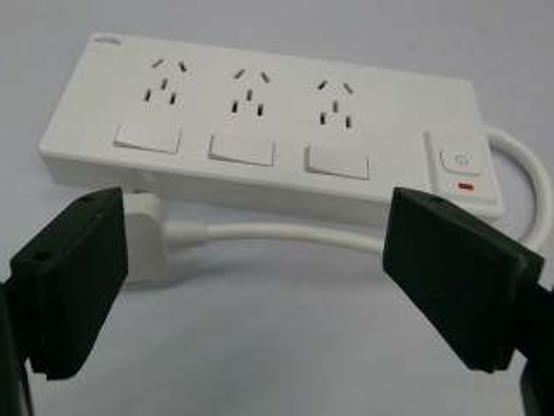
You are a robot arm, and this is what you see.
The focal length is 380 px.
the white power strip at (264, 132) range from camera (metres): 0.180
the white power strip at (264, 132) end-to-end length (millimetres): 208
